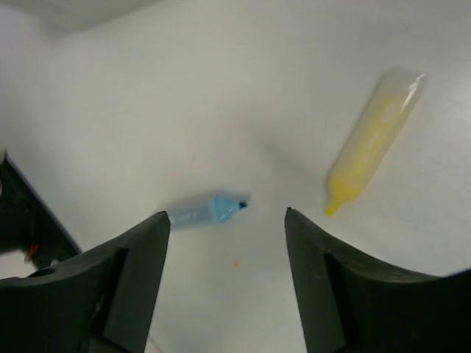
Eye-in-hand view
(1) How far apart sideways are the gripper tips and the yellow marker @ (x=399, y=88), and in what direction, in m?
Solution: 0.103 right
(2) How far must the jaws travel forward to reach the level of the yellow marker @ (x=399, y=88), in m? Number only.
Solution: 0.071
